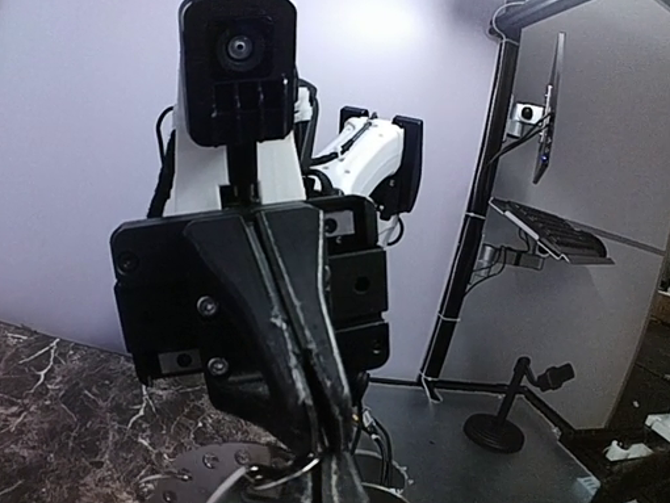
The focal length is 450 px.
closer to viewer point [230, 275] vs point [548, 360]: Point [230, 275].
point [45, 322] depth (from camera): 29 inches.
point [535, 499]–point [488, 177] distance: 22 inches.
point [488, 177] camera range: 31 inches.
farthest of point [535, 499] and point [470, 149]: Point [470, 149].
